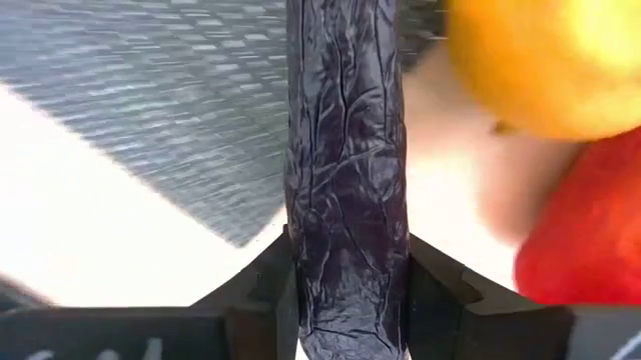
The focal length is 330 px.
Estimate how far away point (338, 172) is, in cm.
7.7
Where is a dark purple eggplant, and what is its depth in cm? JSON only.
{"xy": [345, 150], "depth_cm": 7.6}
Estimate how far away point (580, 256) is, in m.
0.089
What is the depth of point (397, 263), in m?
0.080
